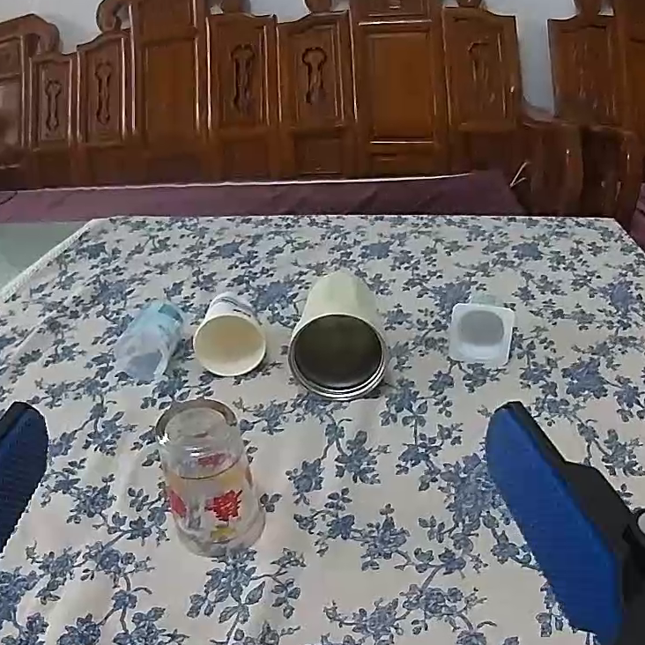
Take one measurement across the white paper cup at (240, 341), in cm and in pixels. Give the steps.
Real size: about 7.3 cm
Endpoints: (201, 321), (265, 354)
Size in the image = sqrt((265 - 201)^2 + (354 - 321)^2) = 72 px
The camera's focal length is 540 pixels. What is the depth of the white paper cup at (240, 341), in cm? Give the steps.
Distance = focal length * real size / size in the image = 540 * 7.3 / 72 = 54.8 cm
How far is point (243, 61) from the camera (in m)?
1.58
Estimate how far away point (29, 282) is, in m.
0.81
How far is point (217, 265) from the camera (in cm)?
80.3
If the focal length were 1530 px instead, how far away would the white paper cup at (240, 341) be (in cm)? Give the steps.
Distance = focal length * real size / size in the image = 1530 * 7.3 / 72 = 155.1 cm
